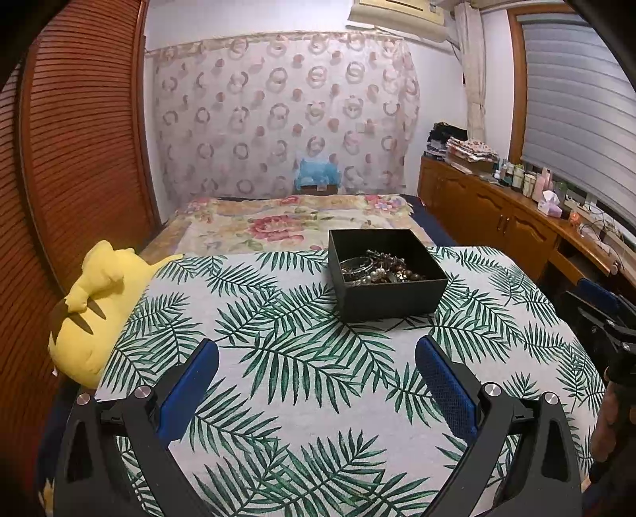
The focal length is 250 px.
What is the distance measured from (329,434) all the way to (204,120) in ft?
7.265

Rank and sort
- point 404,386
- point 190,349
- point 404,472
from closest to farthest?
1. point 404,472
2. point 404,386
3. point 190,349

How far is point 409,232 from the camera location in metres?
0.358

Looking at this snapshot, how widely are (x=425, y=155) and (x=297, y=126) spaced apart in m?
1.210

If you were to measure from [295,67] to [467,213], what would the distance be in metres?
1.769

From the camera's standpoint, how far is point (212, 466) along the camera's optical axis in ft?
0.465

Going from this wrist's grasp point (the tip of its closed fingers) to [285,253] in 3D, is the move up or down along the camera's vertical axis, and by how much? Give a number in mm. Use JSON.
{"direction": "up", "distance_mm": 63}

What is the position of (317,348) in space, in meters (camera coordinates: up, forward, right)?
(-0.084, 0.254, -0.001)

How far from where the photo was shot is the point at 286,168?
6.493ft

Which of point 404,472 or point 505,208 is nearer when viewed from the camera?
point 404,472

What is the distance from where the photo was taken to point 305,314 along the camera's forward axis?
11.61 inches

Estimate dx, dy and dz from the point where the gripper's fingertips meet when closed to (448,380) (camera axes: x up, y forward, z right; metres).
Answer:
(-0.006, -0.055, 0.049)

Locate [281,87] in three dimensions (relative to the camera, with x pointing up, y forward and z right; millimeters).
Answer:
(1485, 1562, -292)

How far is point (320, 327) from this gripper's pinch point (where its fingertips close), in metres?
0.152

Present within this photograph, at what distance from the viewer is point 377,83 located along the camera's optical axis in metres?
1.579

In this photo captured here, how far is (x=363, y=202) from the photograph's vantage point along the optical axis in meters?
1.417

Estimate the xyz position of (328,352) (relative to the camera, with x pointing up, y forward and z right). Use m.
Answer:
(-0.086, 0.250, 0.012)

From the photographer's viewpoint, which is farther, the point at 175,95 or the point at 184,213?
the point at 175,95

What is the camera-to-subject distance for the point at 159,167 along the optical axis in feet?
5.766

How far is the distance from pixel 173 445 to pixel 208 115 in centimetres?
218.6

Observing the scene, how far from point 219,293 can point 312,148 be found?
1925 millimetres

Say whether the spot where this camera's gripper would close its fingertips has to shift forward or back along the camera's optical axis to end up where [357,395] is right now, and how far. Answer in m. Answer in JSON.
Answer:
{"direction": "forward", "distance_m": 0.077}

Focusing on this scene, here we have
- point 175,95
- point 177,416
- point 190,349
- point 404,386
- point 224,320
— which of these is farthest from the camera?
point 175,95

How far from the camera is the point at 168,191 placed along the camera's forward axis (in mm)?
1907

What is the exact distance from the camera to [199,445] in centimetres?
15.6

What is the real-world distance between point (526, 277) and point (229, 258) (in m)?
0.560

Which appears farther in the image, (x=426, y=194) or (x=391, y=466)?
(x=426, y=194)
